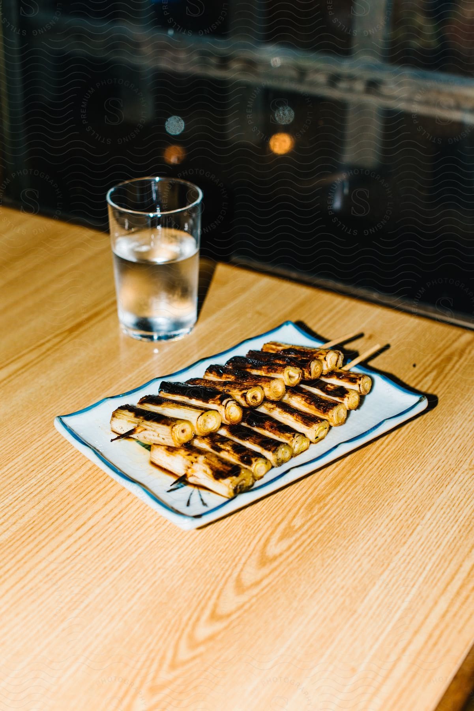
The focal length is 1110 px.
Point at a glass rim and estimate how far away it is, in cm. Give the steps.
Pixel: (157, 181)
Opposite edges: (106, 198), (203, 194)
Apparent size = √((203 − 106)² + (198 − 194)²) = 97 px
Physical size ≈ 6.8 cm
Distance from the camera = focal length × physical size / apparent size = 1110 × 6.8 / 97 = 77.8 cm
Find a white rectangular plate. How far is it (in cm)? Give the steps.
Pixel: (208, 503)
Opposite edges: (92, 460), (427, 403)
Apparent size = √((427 − 92)² + (460 − 403)²) = 340 px
Physical size ≈ 19.9 cm
Distance from the camera = focal length × physical size / apparent size = 1110 × 19.9 / 340 = 65.0 cm
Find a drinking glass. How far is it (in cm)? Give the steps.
Pixel: (155, 255)
Opposite edges: (153, 177), (158, 339)
Apparent size = √((158 − 153)² + (339 − 177)²) = 162 px
Physical size ≈ 11.4 cm
Distance from the camera = focal length × physical size / apparent size = 1110 × 11.4 / 162 = 78.1 cm
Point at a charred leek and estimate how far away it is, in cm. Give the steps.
Pixel: (203, 469)
Opposite edges: (150, 451), (251, 486)
Apparent size = √((251 − 150)² + (486 − 451)²) = 107 px
Physical size ≈ 5.9 cm
Distance from the camera = focal length × physical size / apparent size = 1110 × 5.9 / 107 = 61.2 cm
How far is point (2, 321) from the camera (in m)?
0.81
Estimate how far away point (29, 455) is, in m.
0.67
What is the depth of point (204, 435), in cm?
63.5
